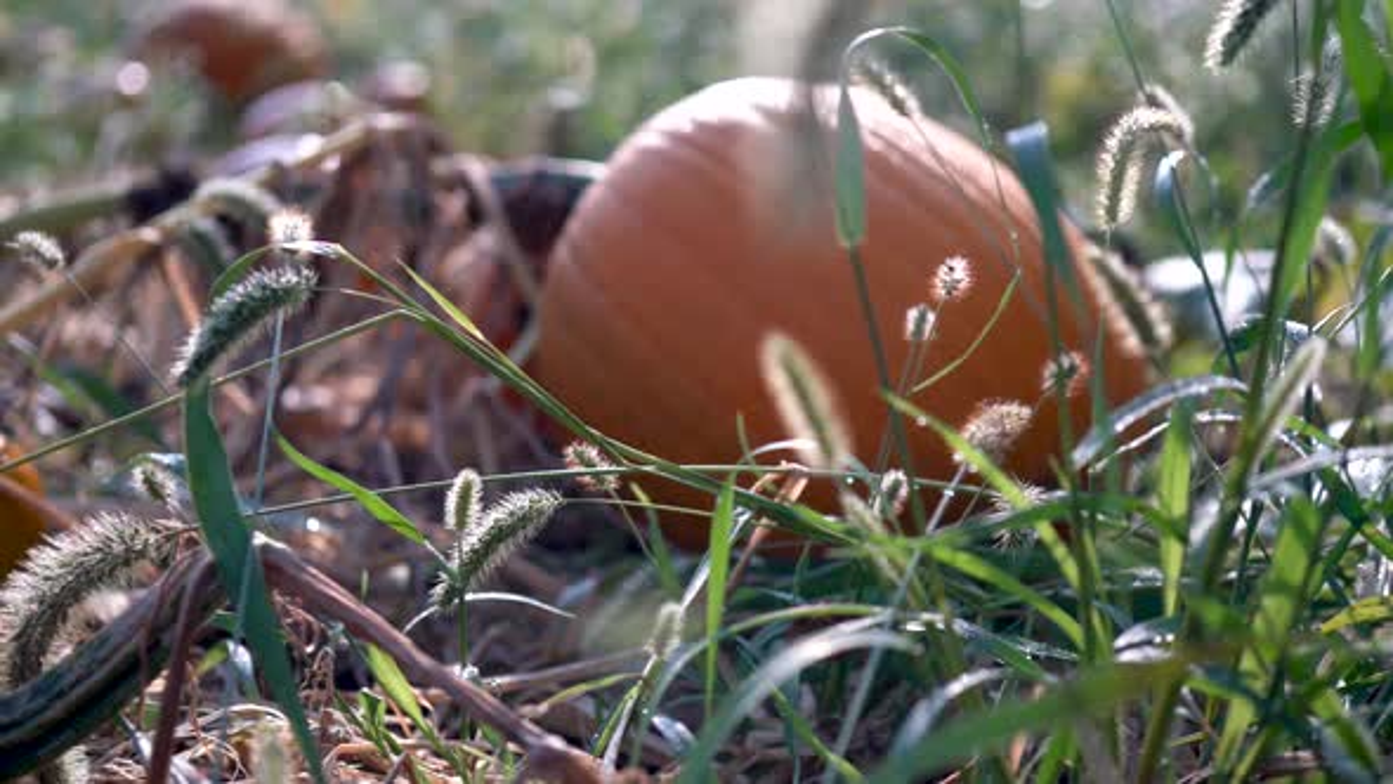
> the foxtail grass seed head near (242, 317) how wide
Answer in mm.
Approx. 16 mm.
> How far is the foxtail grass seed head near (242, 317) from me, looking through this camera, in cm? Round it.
Approx. 78 cm.
